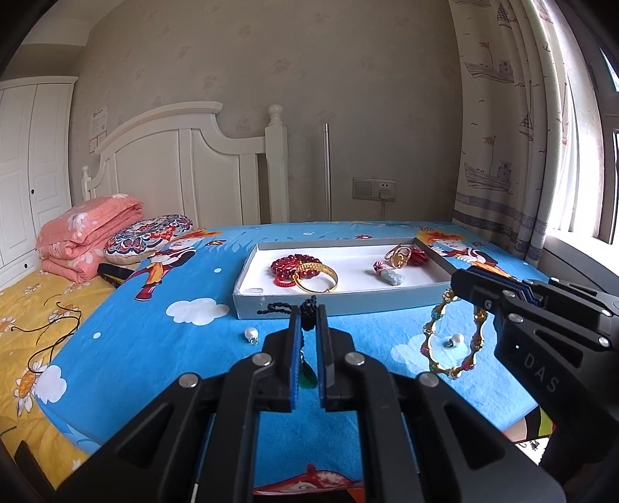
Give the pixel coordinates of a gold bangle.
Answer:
(317, 279)

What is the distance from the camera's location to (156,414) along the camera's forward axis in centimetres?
4.4

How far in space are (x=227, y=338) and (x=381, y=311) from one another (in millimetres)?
176

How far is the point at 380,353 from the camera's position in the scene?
0.677 ft

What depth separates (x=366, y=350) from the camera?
0.695ft

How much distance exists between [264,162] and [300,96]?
1.068ft

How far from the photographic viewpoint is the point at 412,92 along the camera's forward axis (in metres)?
0.75

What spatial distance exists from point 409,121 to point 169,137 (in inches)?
43.07

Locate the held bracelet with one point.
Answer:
(455,339)

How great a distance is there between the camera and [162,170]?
0.98 m

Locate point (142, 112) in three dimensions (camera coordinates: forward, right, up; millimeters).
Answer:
(930, -942, 807)

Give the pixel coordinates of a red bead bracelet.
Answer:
[294,265]

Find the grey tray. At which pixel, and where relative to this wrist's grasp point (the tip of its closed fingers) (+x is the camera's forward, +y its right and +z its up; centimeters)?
(341, 302), offset (12.5, 3.5, -1.7)

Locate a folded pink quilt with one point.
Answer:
(85, 236)

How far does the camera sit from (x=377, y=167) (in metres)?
0.89

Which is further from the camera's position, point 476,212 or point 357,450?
point 476,212

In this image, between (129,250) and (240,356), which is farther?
(129,250)

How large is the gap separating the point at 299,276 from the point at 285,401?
276mm

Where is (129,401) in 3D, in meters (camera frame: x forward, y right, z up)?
(0.135, -0.159, -0.130)

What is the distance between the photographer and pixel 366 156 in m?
0.88

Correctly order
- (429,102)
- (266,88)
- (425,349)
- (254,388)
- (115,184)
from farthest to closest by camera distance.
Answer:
(115,184) → (266,88) → (429,102) → (425,349) → (254,388)

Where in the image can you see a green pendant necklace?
(308, 373)

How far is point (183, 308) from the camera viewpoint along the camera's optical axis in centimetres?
27.7
